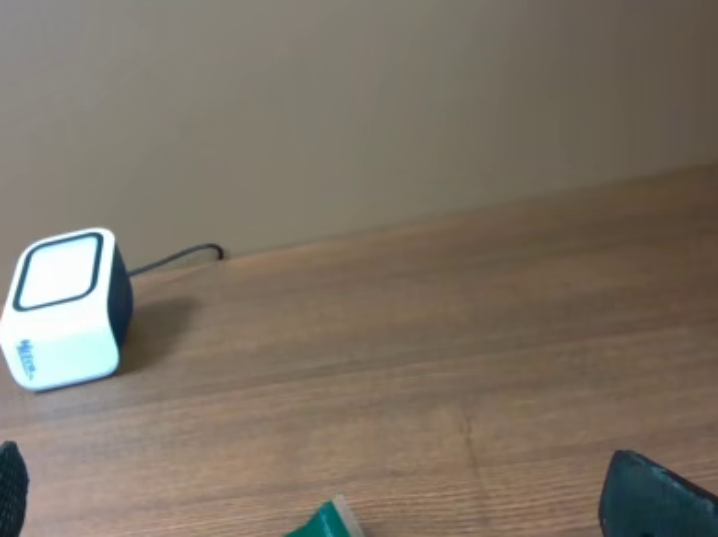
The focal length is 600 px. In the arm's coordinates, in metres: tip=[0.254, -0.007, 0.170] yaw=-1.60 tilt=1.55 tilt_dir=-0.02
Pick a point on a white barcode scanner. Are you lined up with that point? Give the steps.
White barcode scanner: pixel (71, 299)
Where the gripper would land if lowered vertically: below the image
Error right in the image ≈ -0.222 m
Error up in the image ≈ 0.337 m
Image right, in the arm's axes = (cos(yaw), sin(yaw)) = (cos(-1.60), sin(-1.60)) = (-0.029, -1.000)
Image up, in the arm's axes = (-sin(yaw), cos(yaw)) = (1.000, -0.029)
Move = error right × image right + error up × image up = -0.222 × (-0.029, -1.000) + 0.337 × (1.000, -0.029) = (0.343, 0.212) m
New position = tip + move = (0.254, -0.007) + (0.343, 0.212) = (0.597, 0.205) m
Distance to move = √(0.343² + 0.212²) = 0.403 m
Lined up (within 0.02 m)? 0.403 ≥ 0.02, so no
